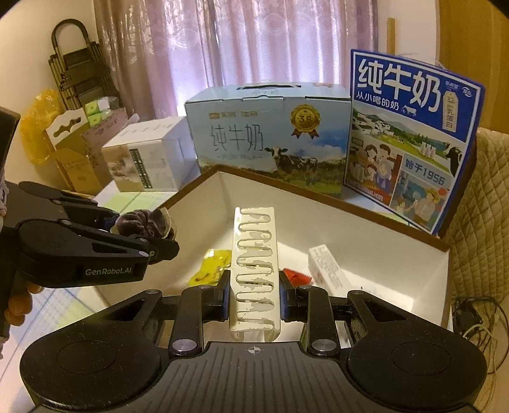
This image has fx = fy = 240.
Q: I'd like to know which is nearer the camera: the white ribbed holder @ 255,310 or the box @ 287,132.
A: the white ribbed holder
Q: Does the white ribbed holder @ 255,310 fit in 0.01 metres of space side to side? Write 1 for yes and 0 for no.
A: 0
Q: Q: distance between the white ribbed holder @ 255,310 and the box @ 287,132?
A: 0.32 metres
